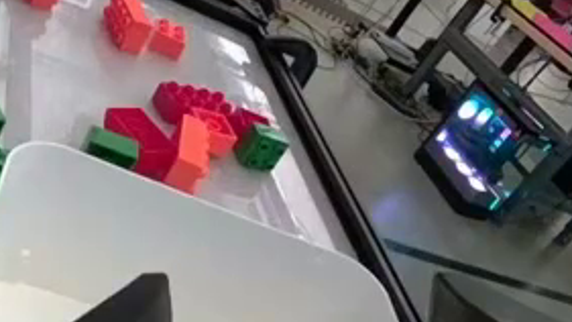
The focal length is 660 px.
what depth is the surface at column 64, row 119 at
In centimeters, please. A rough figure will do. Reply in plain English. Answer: In this image, the depth of the surface at column 64, row 119 is roughly 45 cm.
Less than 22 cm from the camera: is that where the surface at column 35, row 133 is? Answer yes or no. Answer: no
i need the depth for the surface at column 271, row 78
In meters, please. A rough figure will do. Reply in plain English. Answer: The distance between the lens and the surface at column 271, row 78 is 0.74 m.
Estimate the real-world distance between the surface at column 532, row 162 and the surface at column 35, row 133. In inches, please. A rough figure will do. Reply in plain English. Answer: The surface at column 532, row 162 and the surface at column 35, row 133 sit about 129 in from each other.
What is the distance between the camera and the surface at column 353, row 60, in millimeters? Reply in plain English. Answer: From the viewpoint of this photo, the surface at column 353, row 60 is 4053 mm away.
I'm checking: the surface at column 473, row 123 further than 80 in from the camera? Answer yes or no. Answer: yes
